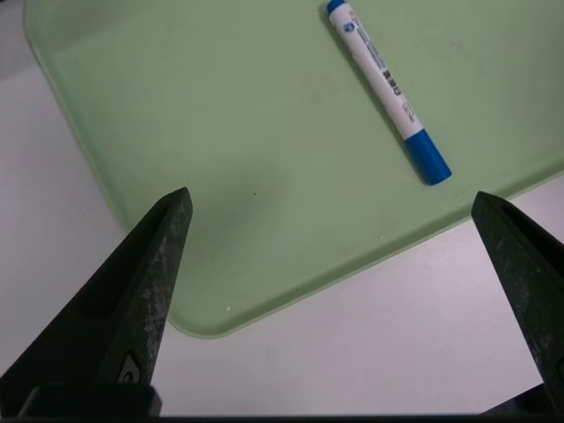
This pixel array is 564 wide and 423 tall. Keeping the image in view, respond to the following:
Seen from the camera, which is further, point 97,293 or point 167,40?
point 167,40

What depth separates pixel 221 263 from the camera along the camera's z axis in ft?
0.893

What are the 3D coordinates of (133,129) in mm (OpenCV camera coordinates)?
(-104, -58, 272)

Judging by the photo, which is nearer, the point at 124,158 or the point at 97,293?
the point at 97,293

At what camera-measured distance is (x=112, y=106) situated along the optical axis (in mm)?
272

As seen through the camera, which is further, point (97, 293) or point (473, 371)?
point (473, 371)

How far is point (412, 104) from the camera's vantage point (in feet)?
0.879

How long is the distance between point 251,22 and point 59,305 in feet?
0.796

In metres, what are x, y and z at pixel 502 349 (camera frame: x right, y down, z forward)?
(0.165, 0.103, 0.272)

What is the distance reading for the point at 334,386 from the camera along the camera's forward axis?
10.79 inches

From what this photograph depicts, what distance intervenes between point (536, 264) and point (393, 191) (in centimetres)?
18.7

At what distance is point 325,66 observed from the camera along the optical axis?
26.9 centimetres

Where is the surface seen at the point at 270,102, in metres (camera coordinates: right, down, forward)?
(-0.008, -0.077, 0.270)

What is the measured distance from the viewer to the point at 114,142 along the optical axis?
272 mm

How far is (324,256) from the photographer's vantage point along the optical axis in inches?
10.67

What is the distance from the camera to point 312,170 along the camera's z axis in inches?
10.63

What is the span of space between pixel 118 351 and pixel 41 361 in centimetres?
1.2

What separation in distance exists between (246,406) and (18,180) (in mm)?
229

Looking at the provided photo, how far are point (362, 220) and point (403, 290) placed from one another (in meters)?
0.061

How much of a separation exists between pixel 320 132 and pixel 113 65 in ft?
0.501

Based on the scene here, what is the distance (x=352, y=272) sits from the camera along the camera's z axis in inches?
10.60
